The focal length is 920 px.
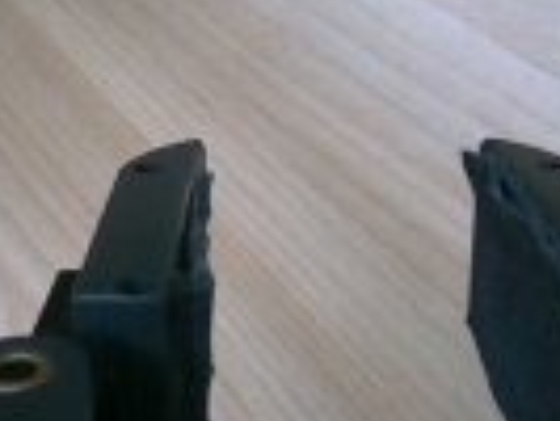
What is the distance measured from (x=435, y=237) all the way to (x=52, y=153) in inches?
3.07

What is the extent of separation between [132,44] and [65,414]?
0.439ft

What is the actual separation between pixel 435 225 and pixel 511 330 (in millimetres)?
72

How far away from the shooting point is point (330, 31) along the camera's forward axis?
0.179 metres

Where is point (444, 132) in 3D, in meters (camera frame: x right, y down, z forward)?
(0.030, -0.014, 0.167)

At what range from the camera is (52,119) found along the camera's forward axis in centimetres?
18.6

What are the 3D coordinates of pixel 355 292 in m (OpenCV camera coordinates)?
(0.013, 0.014, 0.161)

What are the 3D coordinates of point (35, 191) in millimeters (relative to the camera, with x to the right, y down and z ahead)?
(-49, -4, 182)

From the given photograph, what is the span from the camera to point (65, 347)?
0.072 metres

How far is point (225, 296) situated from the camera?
16.6 cm

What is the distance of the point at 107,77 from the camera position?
0.187 meters

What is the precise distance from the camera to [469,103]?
168mm

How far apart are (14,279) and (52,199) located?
17 mm

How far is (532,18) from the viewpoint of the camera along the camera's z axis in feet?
0.560

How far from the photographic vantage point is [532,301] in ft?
0.277

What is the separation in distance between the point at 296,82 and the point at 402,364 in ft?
0.189

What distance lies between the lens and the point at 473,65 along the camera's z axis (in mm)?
170

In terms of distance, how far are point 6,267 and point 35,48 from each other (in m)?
0.048
